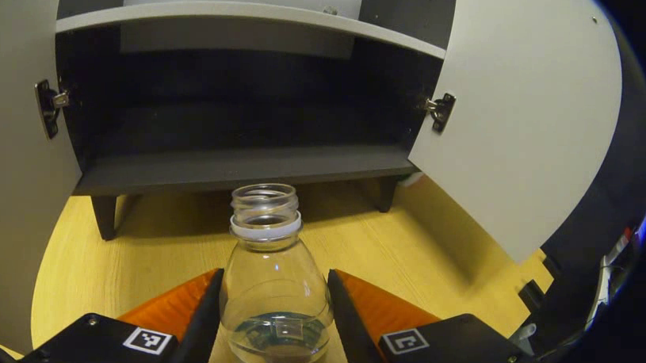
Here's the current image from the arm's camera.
Is pixel (133,240) more distant from the camera than 10 cm? Yes or no?
Yes
What distance separates pixel (459,215) from pixel (461,264) in cm?
12.9 cm
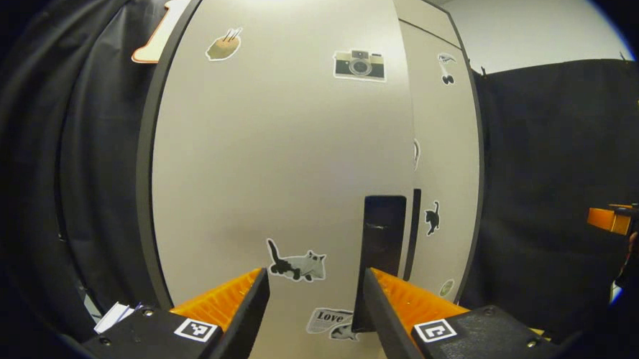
Is pixel (148,246) more distant from the camera than 31 cm? Yes or no?
No
What distance separates pixel (148,246) from pixel (295,131) in cm?
18.8 cm
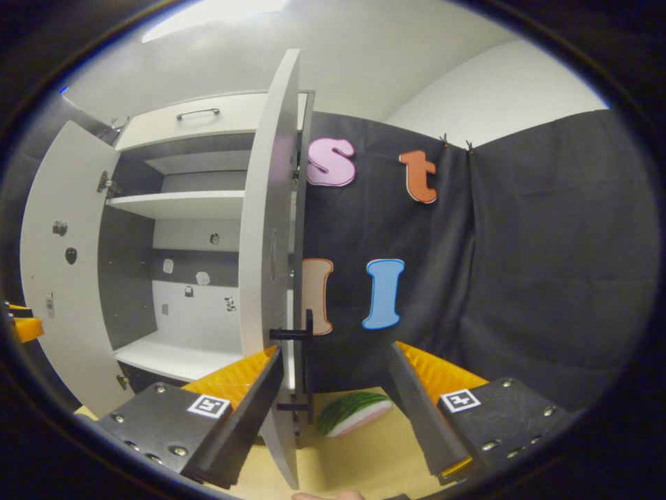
Is pixel (236,394) more distant from the camera than 3.6 cm? Yes or no?
Yes
What distance separates pixel (334,199) from pixel (177,190) in cm?
58.4 cm
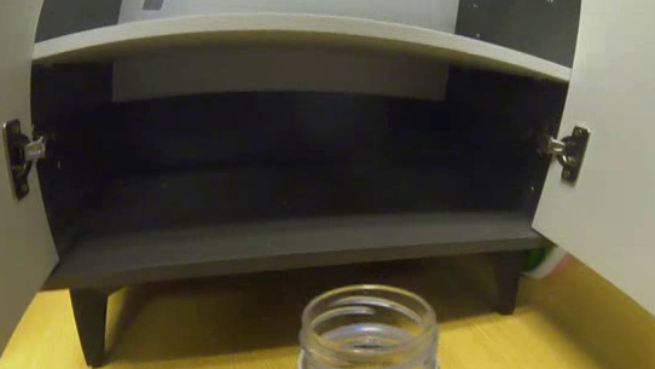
Is pixel (116,284) more distant from the camera than 50 cm? Yes or no?
No
What distance separates pixel (575,192) from pixel (567,316) in cm?
19.5 cm
